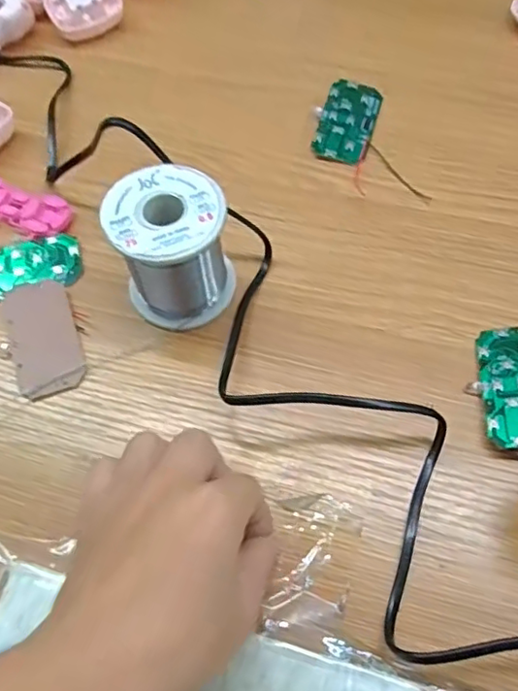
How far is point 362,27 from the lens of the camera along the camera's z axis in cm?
47.8

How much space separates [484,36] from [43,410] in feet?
1.35

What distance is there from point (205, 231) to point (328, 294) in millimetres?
89

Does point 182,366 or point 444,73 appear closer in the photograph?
point 182,366

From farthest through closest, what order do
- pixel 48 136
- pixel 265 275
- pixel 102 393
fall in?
pixel 48 136 > pixel 265 275 > pixel 102 393

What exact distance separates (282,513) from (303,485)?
0.02m

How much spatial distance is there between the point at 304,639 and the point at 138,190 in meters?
0.24

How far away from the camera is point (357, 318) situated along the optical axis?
1.143ft

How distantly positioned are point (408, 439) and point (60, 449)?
0.607 feet

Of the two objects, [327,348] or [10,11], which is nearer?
[327,348]

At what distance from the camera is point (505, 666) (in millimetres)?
246

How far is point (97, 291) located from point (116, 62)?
20.0cm

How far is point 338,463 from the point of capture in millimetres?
301

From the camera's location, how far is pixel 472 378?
320 millimetres

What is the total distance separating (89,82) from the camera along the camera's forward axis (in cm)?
45.4

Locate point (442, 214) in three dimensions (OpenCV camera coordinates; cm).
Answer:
(11.6, -8.0, 37.9)

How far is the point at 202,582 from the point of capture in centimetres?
19.6

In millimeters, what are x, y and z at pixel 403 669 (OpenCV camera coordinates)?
(65, 145, 247)

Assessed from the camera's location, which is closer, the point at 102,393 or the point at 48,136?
the point at 102,393

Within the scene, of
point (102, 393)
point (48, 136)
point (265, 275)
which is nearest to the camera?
point (102, 393)

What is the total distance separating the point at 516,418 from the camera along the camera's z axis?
0.30 m

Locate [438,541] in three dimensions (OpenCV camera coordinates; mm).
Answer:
(89, 96, 278)

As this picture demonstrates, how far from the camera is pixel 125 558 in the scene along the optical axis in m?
0.20
